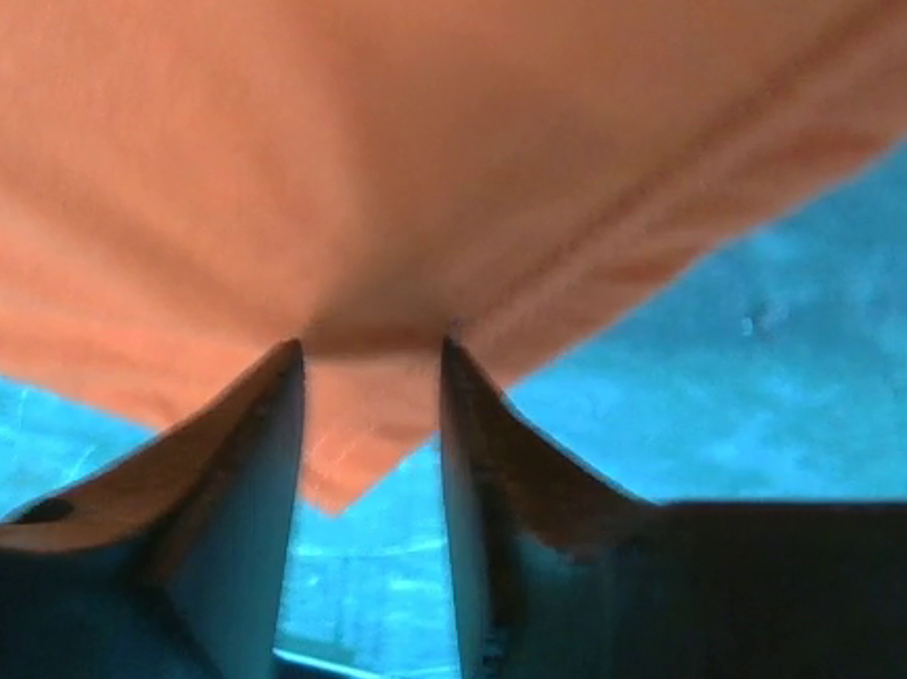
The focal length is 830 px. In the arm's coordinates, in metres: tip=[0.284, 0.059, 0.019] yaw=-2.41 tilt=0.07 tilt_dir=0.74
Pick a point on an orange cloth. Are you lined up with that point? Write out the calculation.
Orange cloth: at (128, 74)
Spot straight below the gripper: (374, 321)
Offset right in the image ≈ -0.032 m
Offset up in the image ≈ 0.056 m
Image right, in the arm's axes = (cos(yaw), sin(yaw)) = (cos(-2.41), sin(-2.41)) = (-0.744, -0.668)
Image up, in the arm's axes = (-sin(yaw), cos(yaw)) = (0.668, -0.744)
Move = offset right × image right + offset up × image up = -0.032 × (-0.744, -0.668) + 0.056 × (0.668, -0.744) = (0.061, -0.020) m
New position = tip + move = (0.284, 0.059) + (0.061, -0.020) = (0.345, 0.039) m
Length of the move = √(0.061² + (-0.020)²) = 0.064 m
Lined up (within 0.02 m)? 0.064 ≥ 0.02, so no
